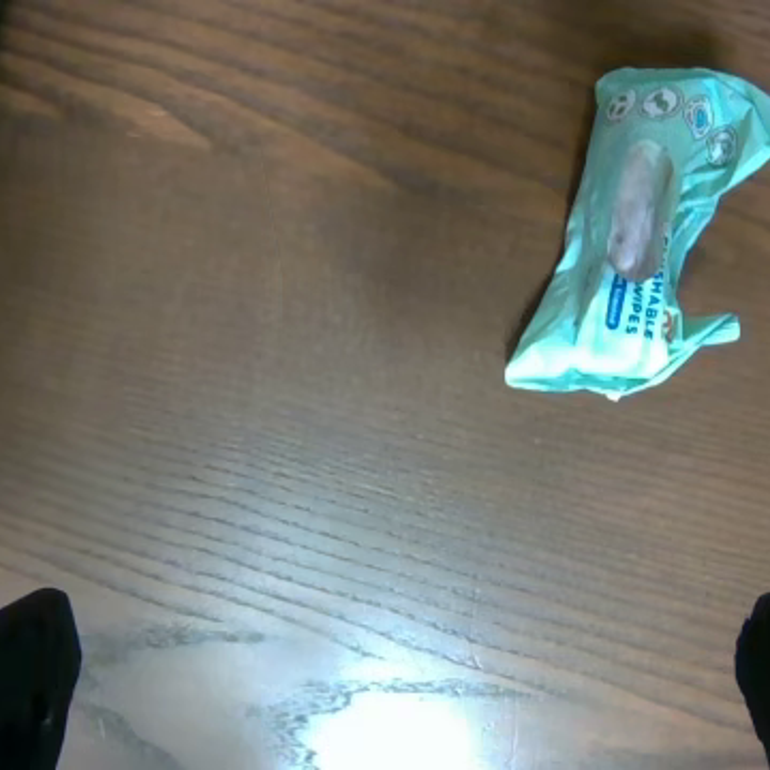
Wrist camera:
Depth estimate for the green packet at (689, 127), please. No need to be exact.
22cm.
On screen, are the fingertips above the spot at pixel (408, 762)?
Yes.
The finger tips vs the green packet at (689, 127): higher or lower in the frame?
Lower.
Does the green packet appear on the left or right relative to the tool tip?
Right.
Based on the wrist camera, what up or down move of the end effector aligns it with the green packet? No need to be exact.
5cm up.
